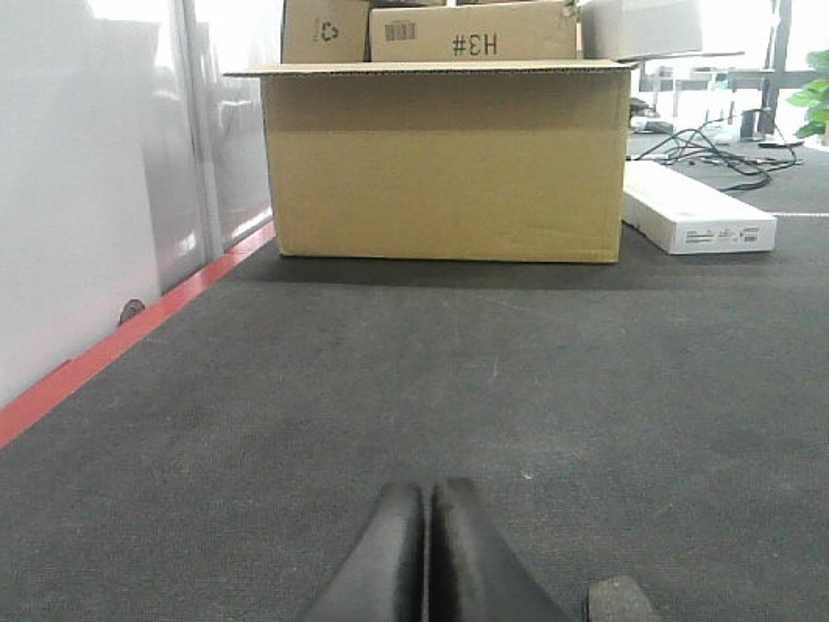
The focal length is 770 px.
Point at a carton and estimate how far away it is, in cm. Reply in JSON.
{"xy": [402, 159], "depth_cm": 95.9}
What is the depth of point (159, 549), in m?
0.428
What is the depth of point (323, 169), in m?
0.978
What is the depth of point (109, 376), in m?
0.667
